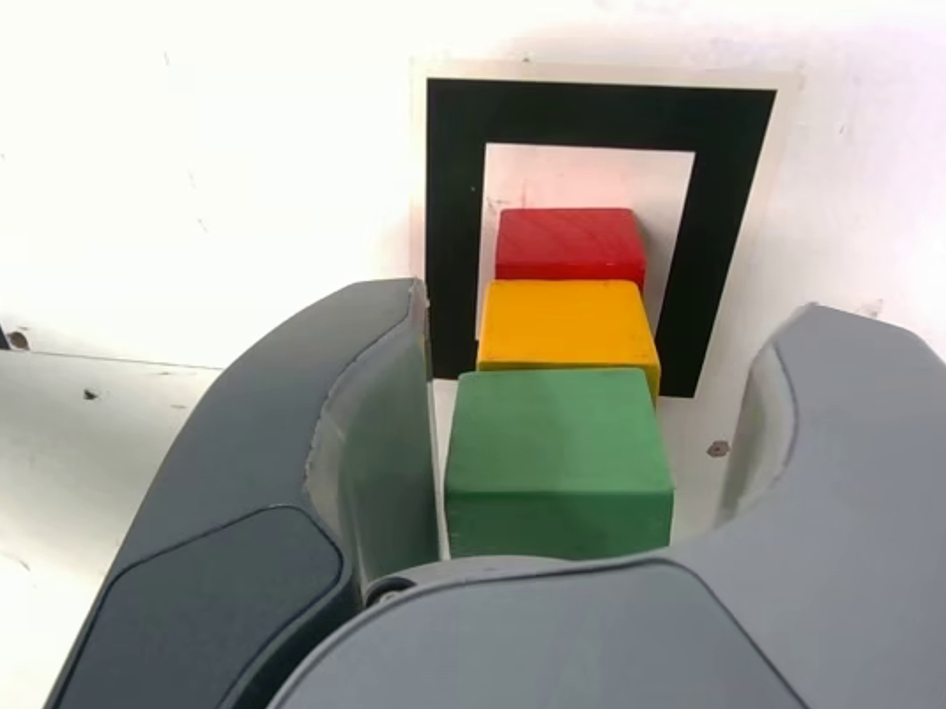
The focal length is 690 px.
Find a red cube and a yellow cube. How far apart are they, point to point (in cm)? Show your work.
Red cube: at (541, 243), depth ≈ 19.5 cm
Yellow cube: at (538, 322), depth ≈ 16.4 cm
Gap in the image plane ≈ 2.5 cm
Depth gap = 19.5 - 16.4 = 3.1 cm
Distance = sqrt(gap in the image plane^2 + depth gap^2) = sqrt(2.5^2 + 3.1^2) = 4.0 cm
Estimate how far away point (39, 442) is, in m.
0.31
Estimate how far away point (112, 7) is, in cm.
20.1
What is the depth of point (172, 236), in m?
0.24
